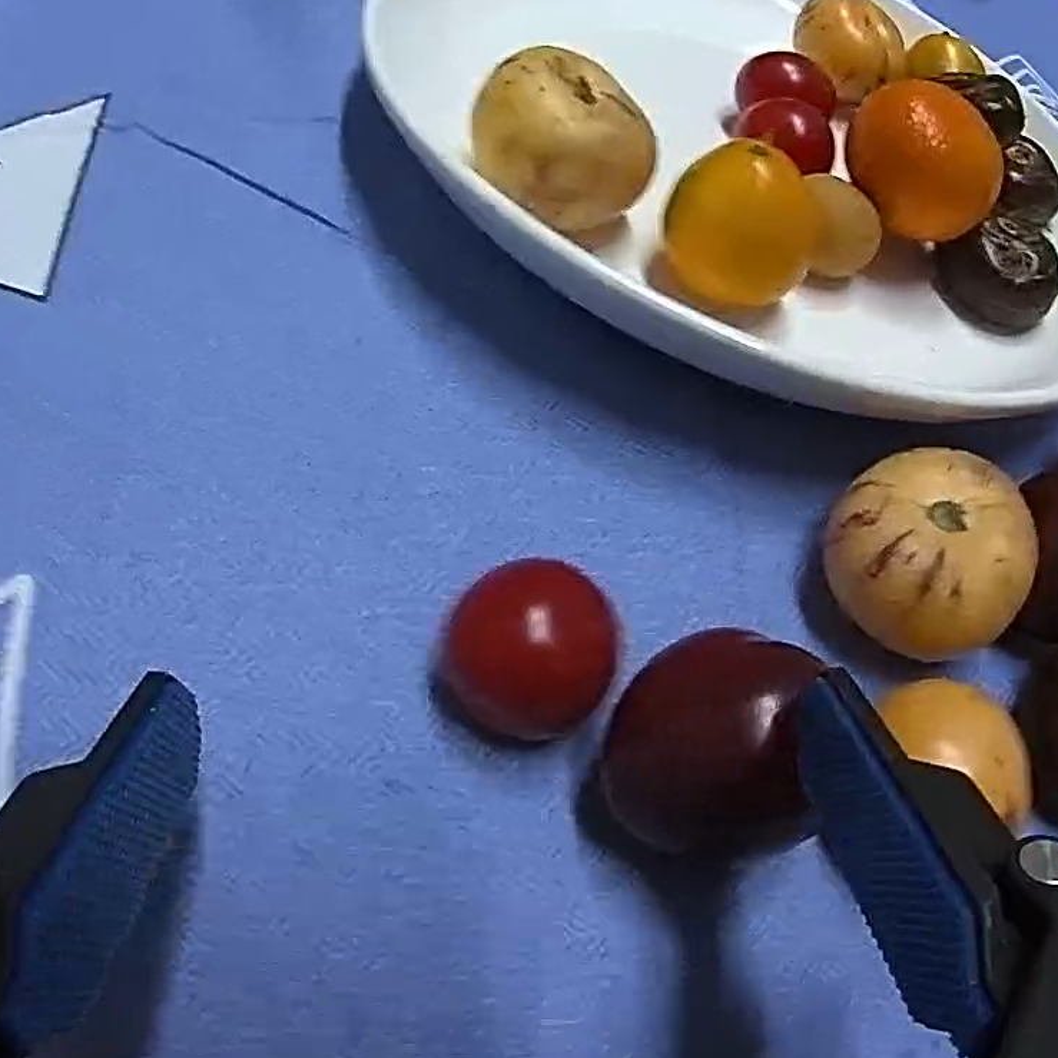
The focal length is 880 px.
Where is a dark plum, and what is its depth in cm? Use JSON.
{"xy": [696, 739], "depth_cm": 12.0}
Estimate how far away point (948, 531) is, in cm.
15.4
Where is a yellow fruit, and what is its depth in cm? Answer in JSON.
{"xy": [961, 739], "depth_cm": 12.9}
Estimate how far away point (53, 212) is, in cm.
21.1
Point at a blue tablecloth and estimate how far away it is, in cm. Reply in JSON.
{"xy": [267, 388], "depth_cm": 18.7}
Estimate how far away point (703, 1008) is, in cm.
12.5
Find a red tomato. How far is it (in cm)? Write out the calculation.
Pixel: (531, 646)
Opposite edges: (465, 722), (593, 581)
Apparent size = √((593 - 465)² + (722 - 581)²) = 190 px
Actual size ≈ 3.1 cm
Depth = focal length · actual size / apparent size = 880 · 3.1 / 190 = 14.4 cm
